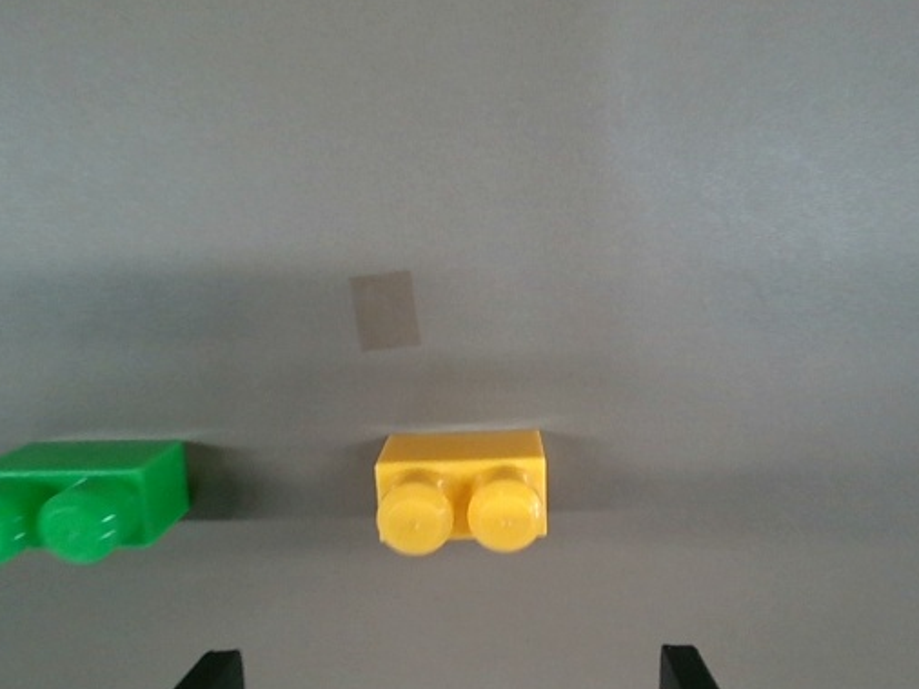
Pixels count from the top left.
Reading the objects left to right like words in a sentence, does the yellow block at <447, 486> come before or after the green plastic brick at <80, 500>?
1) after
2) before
1

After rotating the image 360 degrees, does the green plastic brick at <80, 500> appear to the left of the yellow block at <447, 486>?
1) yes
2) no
1

